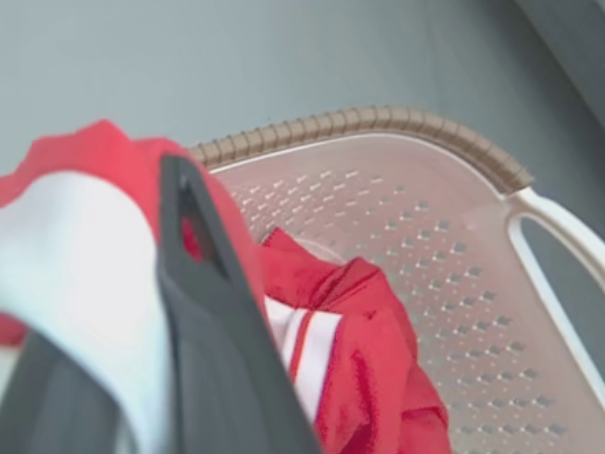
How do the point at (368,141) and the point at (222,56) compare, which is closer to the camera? The point at (368,141)
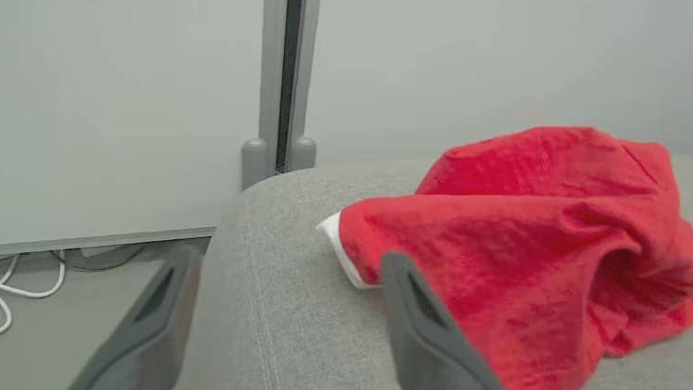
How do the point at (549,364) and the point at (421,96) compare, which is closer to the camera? The point at (549,364)
